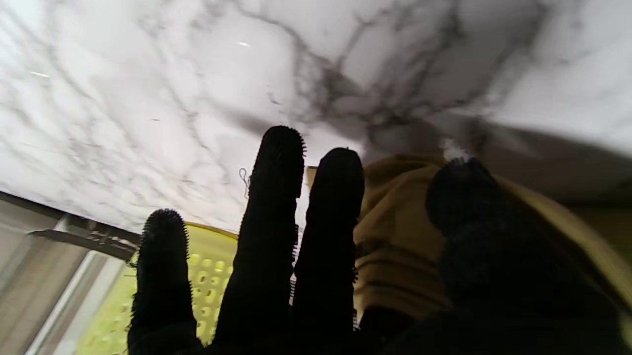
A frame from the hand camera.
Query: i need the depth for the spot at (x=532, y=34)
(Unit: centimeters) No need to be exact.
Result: 9 cm
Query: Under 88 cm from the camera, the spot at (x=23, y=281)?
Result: Yes
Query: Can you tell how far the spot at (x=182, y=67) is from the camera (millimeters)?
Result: 137 mm
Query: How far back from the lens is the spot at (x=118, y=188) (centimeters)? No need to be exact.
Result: 30 cm
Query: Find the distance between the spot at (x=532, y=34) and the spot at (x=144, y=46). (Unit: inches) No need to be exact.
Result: 6 in
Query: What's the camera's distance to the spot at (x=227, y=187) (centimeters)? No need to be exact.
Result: 25 cm
